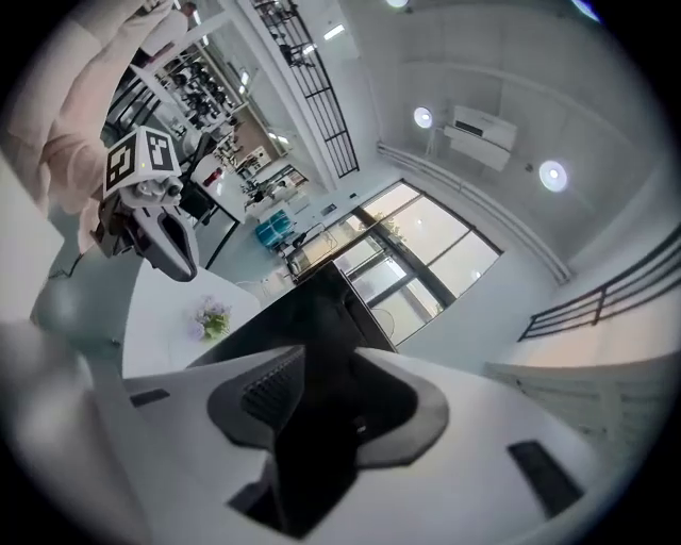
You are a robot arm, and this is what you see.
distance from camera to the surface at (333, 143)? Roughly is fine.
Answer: Around 385 centimetres.
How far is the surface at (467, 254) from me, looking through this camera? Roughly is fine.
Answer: Around 298 centimetres.
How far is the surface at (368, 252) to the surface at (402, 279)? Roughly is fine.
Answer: Around 104 centimetres.
